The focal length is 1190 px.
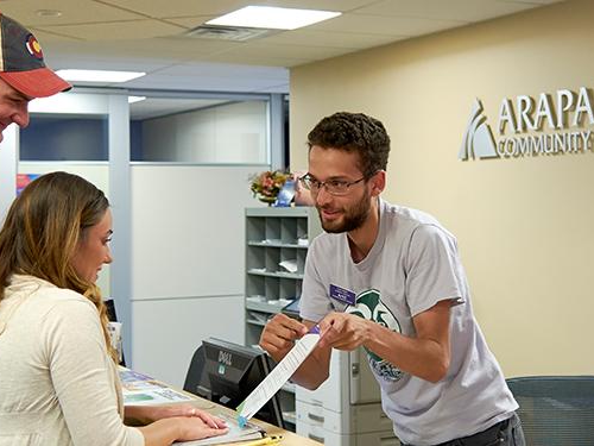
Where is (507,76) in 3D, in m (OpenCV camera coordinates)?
(1.03, -0.71, 5.76)

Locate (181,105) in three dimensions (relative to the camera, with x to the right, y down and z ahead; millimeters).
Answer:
(-945, -964, 9852)

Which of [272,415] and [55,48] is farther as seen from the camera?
[55,48]

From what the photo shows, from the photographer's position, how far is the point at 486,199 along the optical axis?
6022 millimetres

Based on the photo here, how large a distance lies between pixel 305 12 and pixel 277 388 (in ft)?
12.3

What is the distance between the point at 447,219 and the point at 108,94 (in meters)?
3.81

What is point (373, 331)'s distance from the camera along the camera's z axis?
7.83 feet

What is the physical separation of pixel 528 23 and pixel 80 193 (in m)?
3.91

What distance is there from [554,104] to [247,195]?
455 cm

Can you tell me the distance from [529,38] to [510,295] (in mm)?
1265

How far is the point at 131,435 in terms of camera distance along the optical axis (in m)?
2.06

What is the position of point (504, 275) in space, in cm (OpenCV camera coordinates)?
(104, 26, 591)

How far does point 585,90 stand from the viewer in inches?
207

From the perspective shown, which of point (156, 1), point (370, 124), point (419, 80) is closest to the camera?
point (370, 124)

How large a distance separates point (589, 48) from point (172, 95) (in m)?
4.85

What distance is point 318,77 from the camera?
25.0ft

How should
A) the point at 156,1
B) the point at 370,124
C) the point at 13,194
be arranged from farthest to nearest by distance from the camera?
the point at 13,194
the point at 156,1
the point at 370,124

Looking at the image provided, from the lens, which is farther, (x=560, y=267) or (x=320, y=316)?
(x=560, y=267)

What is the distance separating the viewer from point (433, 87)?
6.39 m

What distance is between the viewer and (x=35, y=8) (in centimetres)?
497

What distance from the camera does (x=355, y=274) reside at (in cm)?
269

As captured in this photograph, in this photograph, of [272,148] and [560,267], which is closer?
[560,267]

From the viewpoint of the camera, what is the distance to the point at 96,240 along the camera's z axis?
2.13 m
